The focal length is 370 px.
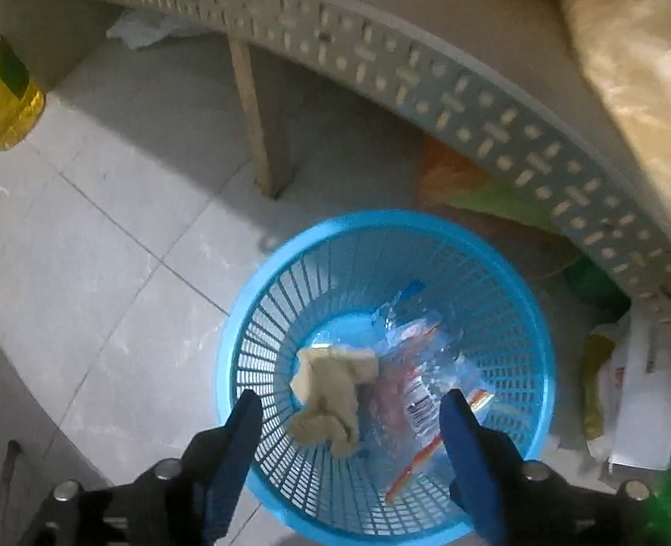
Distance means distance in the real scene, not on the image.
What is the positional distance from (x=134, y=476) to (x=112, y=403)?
0.333 feet

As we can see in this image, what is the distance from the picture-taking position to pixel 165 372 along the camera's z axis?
420mm

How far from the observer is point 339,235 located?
263 mm

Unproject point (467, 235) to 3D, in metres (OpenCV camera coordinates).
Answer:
(0.096, -0.029, 0.258)

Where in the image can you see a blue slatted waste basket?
(250, 326)

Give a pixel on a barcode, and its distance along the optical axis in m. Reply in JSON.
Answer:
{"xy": [419, 397], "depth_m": 0.329}

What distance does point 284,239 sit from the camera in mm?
473

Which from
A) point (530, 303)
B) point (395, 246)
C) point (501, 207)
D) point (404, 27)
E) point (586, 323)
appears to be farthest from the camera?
point (586, 323)

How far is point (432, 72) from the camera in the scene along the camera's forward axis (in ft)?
0.441

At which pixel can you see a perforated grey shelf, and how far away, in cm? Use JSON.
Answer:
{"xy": [466, 85], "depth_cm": 12.9}

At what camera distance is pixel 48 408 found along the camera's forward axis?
1.280 ft

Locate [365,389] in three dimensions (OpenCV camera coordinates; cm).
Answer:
(3.2, 12.3, 37.7)

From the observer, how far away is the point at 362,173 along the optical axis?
498 mm

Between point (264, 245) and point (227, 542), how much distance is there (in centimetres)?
39.5

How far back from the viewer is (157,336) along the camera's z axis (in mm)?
431

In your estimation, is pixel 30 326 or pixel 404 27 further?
pixel 30 326

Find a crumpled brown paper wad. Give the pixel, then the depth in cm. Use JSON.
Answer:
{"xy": [331, 392], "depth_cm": 35.1}

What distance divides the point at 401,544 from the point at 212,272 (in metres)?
0.376

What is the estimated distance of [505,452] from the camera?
7.9 centimetres

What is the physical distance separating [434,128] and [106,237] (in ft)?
1.576

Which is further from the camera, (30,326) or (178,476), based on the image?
(30,326)
